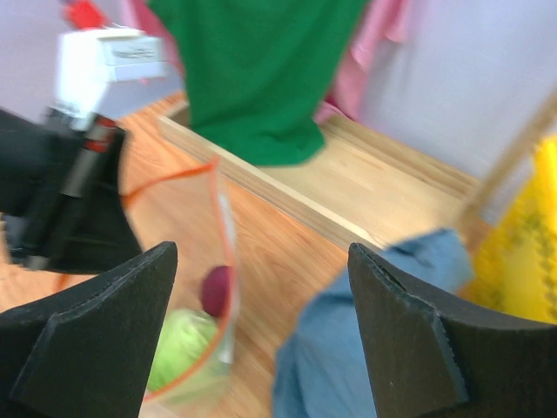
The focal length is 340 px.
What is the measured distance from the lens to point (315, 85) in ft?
1.886

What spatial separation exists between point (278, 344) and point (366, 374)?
0.160m

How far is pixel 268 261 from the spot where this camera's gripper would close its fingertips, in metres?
0.379

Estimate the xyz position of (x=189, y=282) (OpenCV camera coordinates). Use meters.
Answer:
(-0.127, 0.111, 0.495)

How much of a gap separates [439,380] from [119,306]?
8.2 centimetres

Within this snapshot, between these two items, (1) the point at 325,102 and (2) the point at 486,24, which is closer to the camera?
(2) the point at 486,24

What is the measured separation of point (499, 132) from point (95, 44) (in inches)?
22.54

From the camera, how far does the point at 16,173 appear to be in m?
0.175

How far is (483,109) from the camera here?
52.6cm

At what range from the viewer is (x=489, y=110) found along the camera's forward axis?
1.711 feet

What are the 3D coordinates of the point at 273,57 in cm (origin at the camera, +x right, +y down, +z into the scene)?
(-0.4, -22.9, 51.8)

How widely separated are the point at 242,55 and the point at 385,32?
23.1 centimetres

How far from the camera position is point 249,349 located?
17.42 inches

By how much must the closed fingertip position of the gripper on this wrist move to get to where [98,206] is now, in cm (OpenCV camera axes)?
(-11.2, -2.0, 7.6)

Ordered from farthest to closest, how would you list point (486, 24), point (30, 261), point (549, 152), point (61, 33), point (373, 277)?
point (61, 33) > point (486, 24) > point (549, 152) > point (30, 261) > point (373, 277)

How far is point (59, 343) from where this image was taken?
6.9 cm

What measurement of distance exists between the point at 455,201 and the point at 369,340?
0.579 metres

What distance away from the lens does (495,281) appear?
1.332 ft

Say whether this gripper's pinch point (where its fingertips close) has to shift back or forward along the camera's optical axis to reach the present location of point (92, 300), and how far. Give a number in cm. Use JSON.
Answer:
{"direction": "back", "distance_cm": 6.6}

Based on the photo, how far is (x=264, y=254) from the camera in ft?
1.738

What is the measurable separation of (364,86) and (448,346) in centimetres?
64.4

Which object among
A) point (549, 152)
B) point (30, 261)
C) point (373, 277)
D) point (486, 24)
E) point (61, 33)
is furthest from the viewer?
point (61, 33)

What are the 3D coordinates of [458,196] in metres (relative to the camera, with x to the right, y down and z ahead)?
(0.335, -0.019, 0.619)

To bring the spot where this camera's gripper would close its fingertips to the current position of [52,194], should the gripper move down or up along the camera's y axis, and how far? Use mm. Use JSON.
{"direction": "up", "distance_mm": 26}

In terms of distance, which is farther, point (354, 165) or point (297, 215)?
point (354, 165)

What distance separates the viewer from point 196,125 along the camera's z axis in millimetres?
626

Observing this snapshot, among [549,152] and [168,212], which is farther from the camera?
[168,212]
